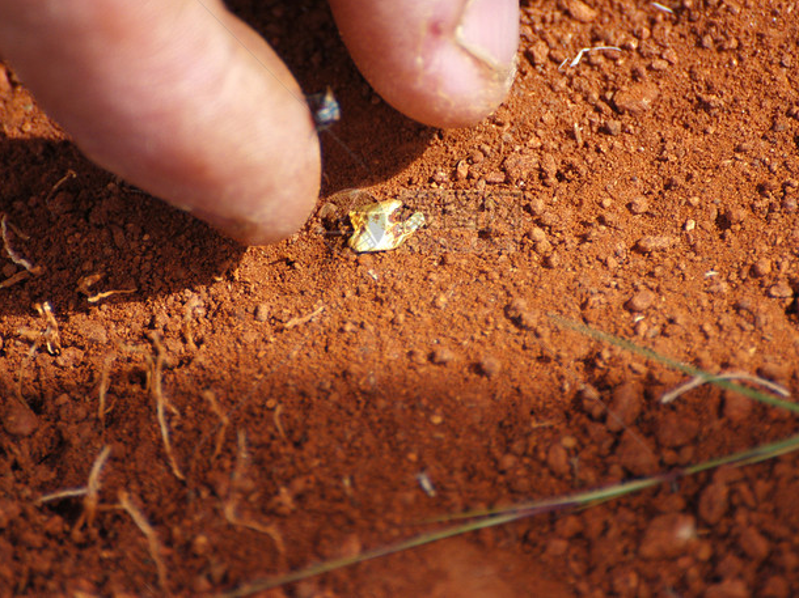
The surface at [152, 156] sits 10.5 centimetres from the camera.
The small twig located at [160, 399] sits 10.8 centimetres from the camera.
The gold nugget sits 12.1 centimetres from the camera.
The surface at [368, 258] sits 11.9 centimetres from the camera.
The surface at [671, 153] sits 12.2 centimetres from the camera.
